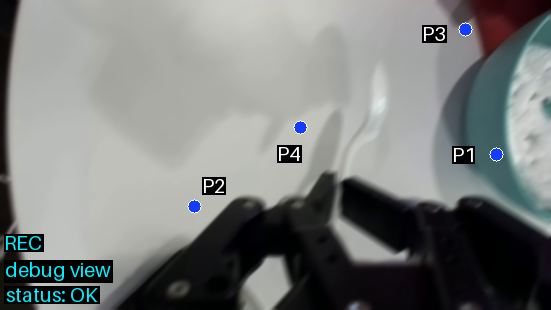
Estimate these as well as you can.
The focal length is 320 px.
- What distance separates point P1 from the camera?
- ~23.1 centimetres
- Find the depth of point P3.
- ~27.7 centimetres
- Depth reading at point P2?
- ~23.8 centimetres
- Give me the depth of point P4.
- ~25.2 centimetres
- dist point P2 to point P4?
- ~10.3 centimetres
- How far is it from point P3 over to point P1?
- ~11.9 centimetres
